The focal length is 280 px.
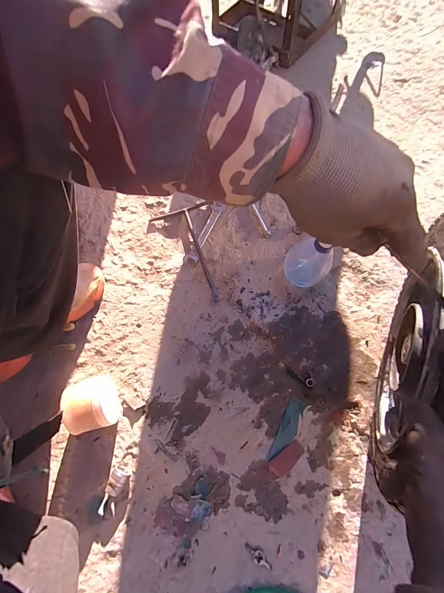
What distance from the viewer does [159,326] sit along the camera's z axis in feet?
1.906

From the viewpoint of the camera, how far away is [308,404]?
0.526 meters

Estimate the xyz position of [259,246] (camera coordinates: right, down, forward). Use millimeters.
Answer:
(84, -112, 635)

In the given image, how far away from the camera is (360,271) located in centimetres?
61.1

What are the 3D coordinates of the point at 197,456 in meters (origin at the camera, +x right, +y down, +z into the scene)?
(-0.043, 0.285, 0.505)

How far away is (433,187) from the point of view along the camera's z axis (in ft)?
2.192

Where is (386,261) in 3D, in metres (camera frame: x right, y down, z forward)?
(0.355, -0.075, 0.611)

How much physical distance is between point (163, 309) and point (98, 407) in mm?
217

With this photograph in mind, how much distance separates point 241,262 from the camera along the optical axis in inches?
24.61

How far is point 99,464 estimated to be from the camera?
502 millimetres

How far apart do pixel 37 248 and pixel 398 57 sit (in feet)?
3.474

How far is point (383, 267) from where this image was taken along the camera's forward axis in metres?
0.608

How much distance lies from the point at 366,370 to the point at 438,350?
0.304 m

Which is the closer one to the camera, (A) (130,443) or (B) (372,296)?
(A) (130,443)

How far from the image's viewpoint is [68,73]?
6.74 inches

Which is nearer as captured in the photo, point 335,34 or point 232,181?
point 232,181

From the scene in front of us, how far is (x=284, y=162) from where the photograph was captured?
0.601 ft

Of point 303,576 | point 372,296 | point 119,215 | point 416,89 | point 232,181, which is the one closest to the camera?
point 232,181

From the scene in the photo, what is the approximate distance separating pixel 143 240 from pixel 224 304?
0.776 ft

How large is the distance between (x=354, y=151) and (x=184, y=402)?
48.1 centimetres

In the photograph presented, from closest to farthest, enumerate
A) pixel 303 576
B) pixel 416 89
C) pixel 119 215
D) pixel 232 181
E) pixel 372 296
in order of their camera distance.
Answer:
1. pixel 232 181
2. pixel 303 576
3. pixel 372 296
4. pixel 119 215
5. pixel 416 89

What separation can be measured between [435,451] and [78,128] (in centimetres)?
34.7

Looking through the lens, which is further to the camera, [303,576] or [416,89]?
[416,89]
